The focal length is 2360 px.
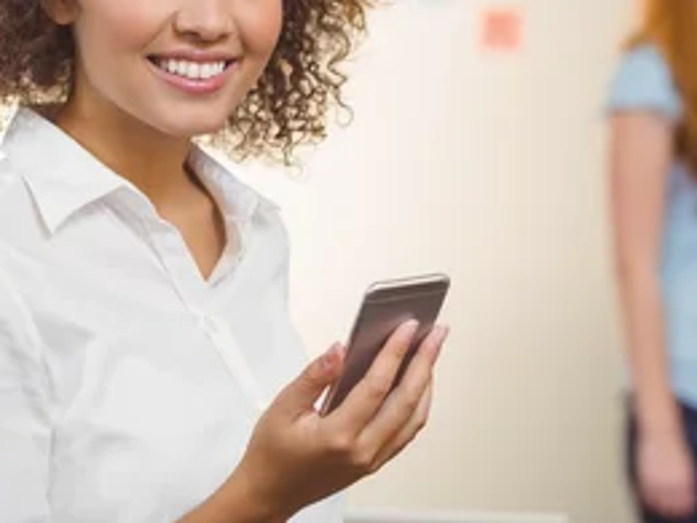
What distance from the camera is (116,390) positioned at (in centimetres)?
132

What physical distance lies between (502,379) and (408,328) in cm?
296

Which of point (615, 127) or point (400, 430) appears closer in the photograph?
point (400, 430)

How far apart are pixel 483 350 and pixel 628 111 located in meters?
0.99

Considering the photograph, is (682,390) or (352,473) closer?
(352,473)

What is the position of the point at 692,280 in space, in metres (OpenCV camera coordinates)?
(0.49, 0.03, 3.37)

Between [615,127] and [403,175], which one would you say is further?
[403,175]

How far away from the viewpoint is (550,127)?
13.8 ft

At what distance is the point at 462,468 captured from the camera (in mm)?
4147

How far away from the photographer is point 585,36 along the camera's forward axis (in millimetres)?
4200

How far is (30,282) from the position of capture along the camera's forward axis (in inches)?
51.1

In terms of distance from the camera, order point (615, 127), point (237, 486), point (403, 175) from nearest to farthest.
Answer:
point (237, 486)
point (615, 127)
point (403, 175)

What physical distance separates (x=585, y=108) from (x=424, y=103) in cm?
32

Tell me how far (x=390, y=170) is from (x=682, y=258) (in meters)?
0.78

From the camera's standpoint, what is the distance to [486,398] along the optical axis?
13.8ft

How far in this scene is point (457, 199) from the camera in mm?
4124

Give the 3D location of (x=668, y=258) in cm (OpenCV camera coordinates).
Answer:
(46, 0, 339)

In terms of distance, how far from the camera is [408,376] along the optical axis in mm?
1270

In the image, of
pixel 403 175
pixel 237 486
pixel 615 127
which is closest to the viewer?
pixel 237 486

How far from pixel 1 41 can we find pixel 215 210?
17cm

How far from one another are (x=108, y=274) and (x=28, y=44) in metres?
0.17

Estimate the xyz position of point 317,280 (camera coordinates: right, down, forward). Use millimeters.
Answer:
(-49, 30, 3787)

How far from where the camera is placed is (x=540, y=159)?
13.8 ft
